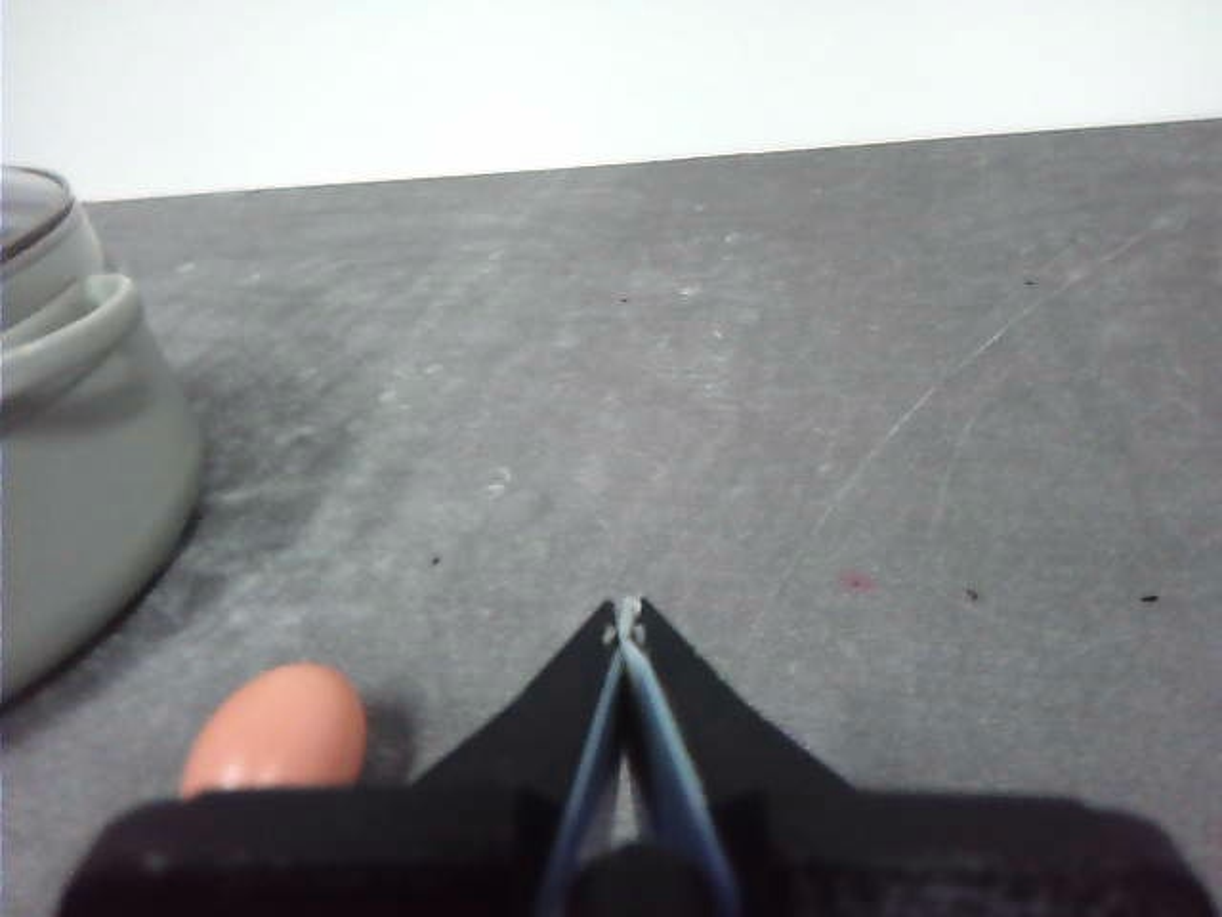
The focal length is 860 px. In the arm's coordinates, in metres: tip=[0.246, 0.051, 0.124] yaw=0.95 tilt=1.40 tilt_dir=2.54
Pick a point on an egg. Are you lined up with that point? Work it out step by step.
Egg: pixel (291, 726)
Going straight down, the gripper lands: below the image
Gap right in the image: about -0.096 m
Gap up in the image: about 0.057 m
Image right, in the arm's axes = (cos(yaw), sin(yaw)) = (cos(0.95), sin(0.95)) = (0.582, 0.813)
Image up, in the arm's axes = (-sin(yaw), cos(yaw)) = (-0.813, 0.582)
Move = gap right * image right + gap up * image up = -0.096 * (0.582, 0.813) + 0.057 * (-0.813, 0.582) = (-0.102, -0.045) m
New position = tip + move = (0.246, 0.051) + (-0.102, -0.045) = (0.144, 0.006) m
Distance to move = sqrt((-0.102)^2 + (-0.045)^2) = 0.111 m
Lined up (within 0.02 m)? 0.111 >= 0.02, so no
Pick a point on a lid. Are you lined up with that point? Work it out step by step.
Lid: pixel (48, 201)
Going straight down, the gripper lands: below the image
Gap right in the image: about -0.220 m
Gap up in the image: about 0.231 m
Image right, in the arm's axes = (cos(yaw), sin(yaw)) = (cos(0.95), sin(0.95)) = (0.582, 0.813)
Image up, in the arm's axes = (-sin(yaw), cos(yaw)) = (-0.813, 0.582)
Move = gap right * image right + gap up * image up = -0.220 * (0.582, 0.813) + 0.231 * (-0.813, 0.582) = (-0.316, -0.044) m
New position = tip + move = (0.246, 0.051) + (-0.316, -0.044) = (-0.070, 0.007) m
Distance to move = sqrt((-0.316)^2 + (-0.044)^2) = 0.319 m
Lined up (within 0.02 m)? 0.319 >= 0.02, so no
